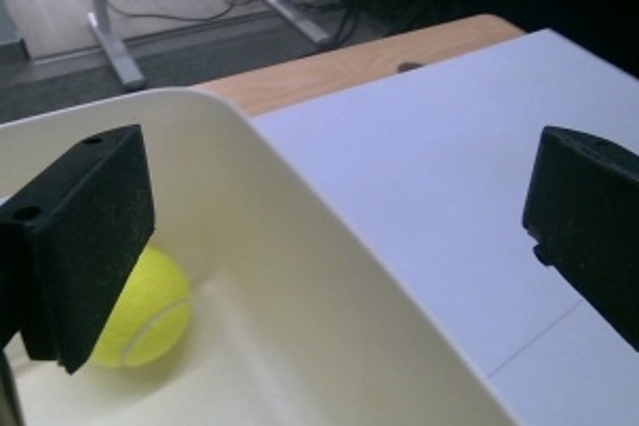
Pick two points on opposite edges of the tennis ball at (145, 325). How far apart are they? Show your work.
Actual span ≈ 5.9 cm
Edges: (126, 365), (176, 265)
Span in the image = sqrt((176 - 126)^2 + (365 - 265)^2) = 112 px
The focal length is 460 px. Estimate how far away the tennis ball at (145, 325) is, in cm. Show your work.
Distance from the camera = focal length * actual span / span in the image = 460 * 5.9 / 112 = 24.2 cm
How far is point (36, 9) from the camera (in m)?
1.84
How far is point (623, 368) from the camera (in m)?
0.31
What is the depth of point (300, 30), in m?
1.98
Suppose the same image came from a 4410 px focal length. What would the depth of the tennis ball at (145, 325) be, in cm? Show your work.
Distance from the camera = focal length * actual span / span in the image = 4410 * 5.9 / 112 = 232.3 cm
